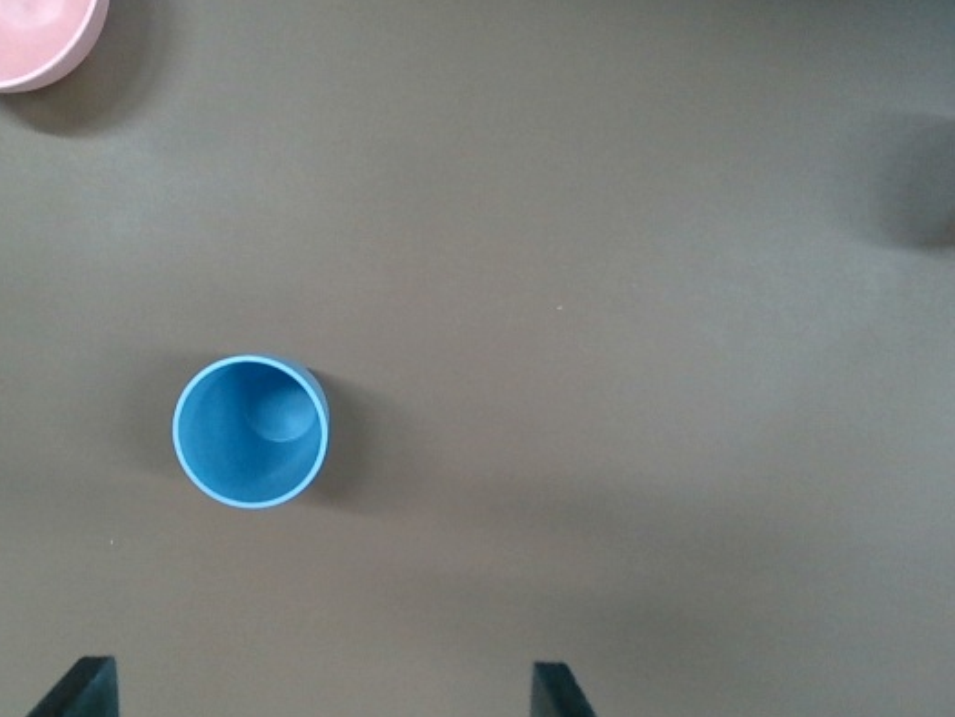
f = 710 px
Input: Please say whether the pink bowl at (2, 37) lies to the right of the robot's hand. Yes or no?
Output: No
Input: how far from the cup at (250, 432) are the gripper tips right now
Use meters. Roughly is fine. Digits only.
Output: 0.31
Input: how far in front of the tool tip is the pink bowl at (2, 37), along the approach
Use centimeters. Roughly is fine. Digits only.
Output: 29
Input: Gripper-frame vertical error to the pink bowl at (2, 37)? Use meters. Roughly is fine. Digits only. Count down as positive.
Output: -0.26
